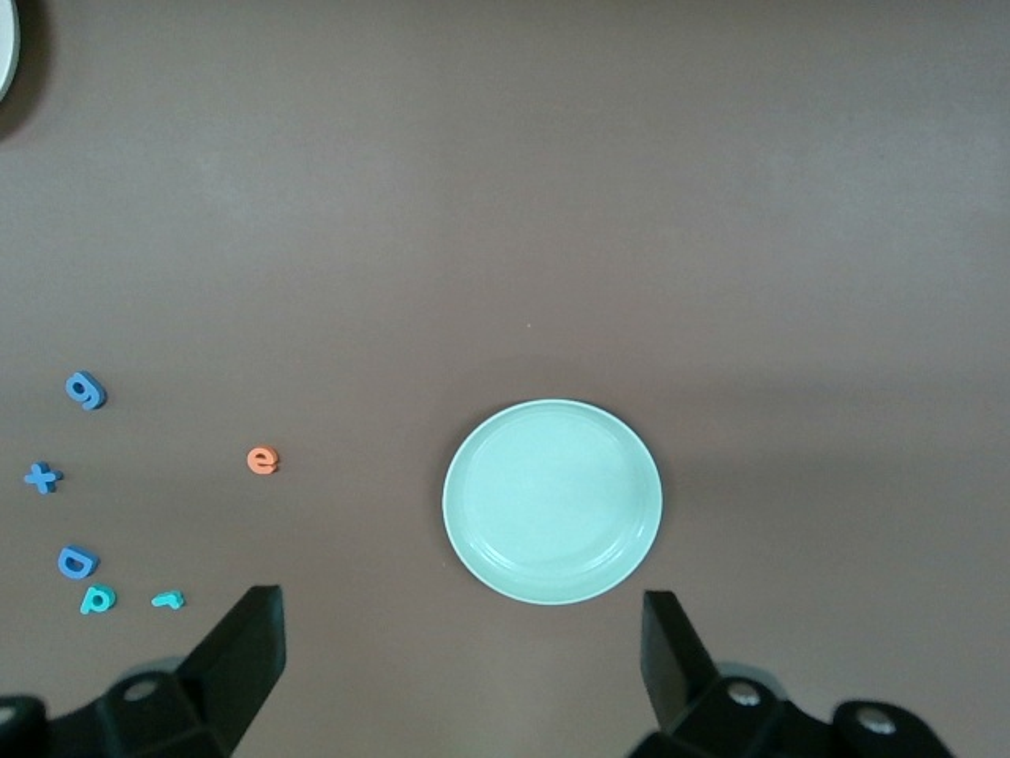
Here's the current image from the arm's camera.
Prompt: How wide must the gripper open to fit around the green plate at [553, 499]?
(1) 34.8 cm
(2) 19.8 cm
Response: 2

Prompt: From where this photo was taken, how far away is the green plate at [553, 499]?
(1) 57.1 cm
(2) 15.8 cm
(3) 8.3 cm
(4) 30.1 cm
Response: 1

